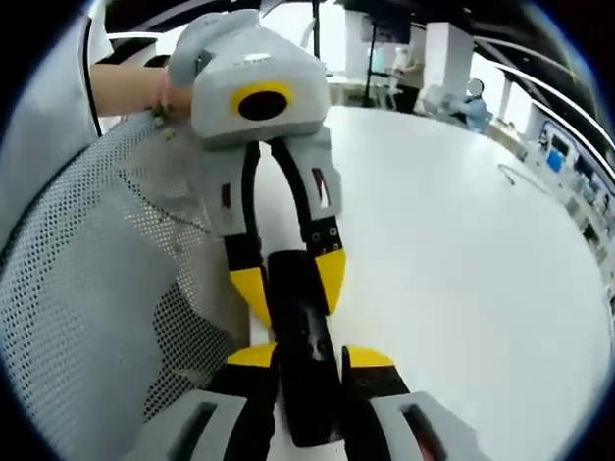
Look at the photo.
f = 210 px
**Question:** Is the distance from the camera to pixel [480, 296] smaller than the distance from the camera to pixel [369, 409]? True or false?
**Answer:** false

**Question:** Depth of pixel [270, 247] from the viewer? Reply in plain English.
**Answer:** I'd estimate 19.3 centimeters.

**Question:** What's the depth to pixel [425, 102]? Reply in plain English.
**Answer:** About 216.1 centimeters from the camera.

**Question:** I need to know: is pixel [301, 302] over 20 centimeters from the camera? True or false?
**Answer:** false

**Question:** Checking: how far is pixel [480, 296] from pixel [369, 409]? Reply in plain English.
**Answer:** Close to 18.7 centimeters.

